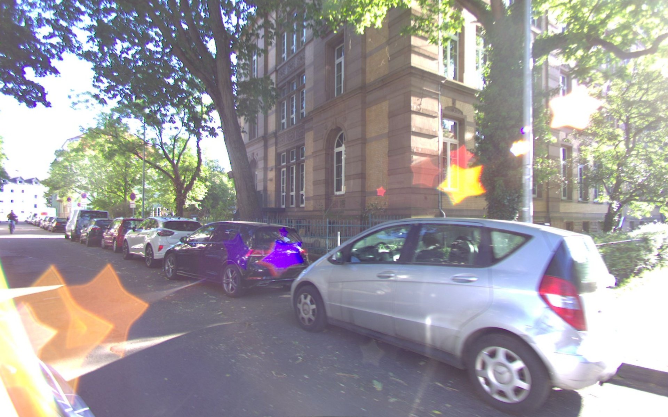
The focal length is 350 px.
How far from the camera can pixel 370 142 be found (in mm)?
14651

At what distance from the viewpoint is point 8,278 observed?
790 cm

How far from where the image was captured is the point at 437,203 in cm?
1335

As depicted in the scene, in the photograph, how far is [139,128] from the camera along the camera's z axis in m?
23.1

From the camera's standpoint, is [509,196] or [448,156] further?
[448,156]

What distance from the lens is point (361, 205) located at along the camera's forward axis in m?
13.5

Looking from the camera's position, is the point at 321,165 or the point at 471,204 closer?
the point at 471,204

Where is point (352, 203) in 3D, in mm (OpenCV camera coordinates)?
(1026, -157, 15195)

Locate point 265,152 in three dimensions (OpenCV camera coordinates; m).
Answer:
(-4.34, -3.67, 23.71)

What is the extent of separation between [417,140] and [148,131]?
19679mm

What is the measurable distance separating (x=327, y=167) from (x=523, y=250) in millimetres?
14455

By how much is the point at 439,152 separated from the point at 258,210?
7819 mm

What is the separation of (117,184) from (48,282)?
30.1 metres

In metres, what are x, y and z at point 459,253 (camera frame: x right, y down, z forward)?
(1.63, 0.57, 4.35)

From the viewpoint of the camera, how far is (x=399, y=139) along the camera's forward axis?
43.3 ft

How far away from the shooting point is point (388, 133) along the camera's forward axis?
13.8 m

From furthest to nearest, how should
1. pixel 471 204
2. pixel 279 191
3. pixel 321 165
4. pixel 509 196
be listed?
pixel 279 191
pixel 321 165
pixel 471 204
pixel 509 196

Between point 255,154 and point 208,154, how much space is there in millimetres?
44335

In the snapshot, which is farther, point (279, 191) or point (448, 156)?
point (279, 191)

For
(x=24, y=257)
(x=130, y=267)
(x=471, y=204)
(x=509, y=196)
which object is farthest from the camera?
(x=471, y=204)

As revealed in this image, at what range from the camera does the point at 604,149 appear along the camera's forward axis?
18.5 metres

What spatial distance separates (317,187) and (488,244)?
48.2ft

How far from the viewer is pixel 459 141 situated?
14719mm
